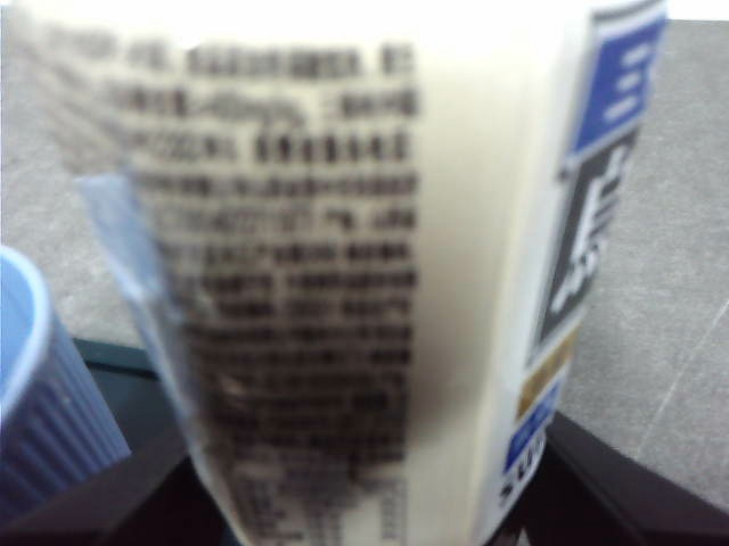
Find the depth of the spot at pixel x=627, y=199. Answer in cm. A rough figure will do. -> 29 cm from the camera.
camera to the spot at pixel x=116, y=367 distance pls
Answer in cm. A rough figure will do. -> I'd say 22 cm.
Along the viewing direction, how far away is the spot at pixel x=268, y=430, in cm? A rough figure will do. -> The depth is 6 cm.
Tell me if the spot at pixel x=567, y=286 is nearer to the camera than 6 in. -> yes
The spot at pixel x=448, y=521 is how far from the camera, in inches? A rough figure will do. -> Maybe 3 in.
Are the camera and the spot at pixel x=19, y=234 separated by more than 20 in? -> no
